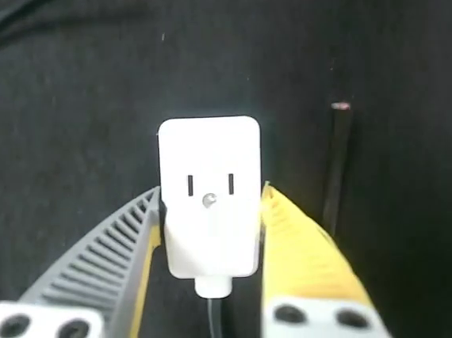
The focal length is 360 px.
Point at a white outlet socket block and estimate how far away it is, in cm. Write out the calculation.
Location: (209, 155)
Edge pixels: (167, 209), (259, 206)
Apparent size = sqrt((259 - 167)^2 + (209 - 206)^2) = 92 px
Real size ≈ 2.9 cm
Depth = focal length * real size / apparent size = 360 * 2.9 / 92 = 11.3 cm
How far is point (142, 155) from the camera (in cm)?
12.1
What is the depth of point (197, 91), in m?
0.120
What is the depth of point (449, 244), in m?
0.124
